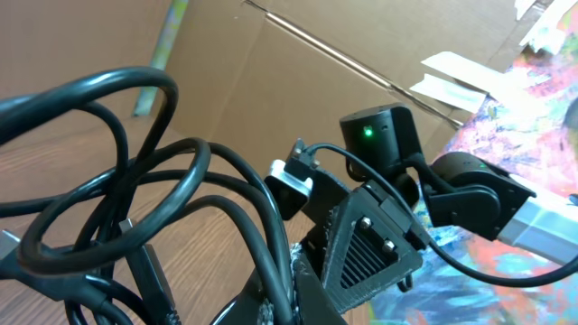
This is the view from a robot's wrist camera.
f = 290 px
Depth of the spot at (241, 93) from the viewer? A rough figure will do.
Around 86 cm.

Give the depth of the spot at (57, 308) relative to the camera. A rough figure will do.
Around 38 cm.

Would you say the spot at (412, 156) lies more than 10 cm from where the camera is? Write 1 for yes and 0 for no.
1

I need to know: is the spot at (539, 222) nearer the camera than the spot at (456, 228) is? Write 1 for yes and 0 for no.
1

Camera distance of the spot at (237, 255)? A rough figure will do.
Around 62 cm.

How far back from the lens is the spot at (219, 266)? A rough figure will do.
Around 57 cm.

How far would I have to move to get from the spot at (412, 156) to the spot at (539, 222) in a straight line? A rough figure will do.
Around 12 cm.

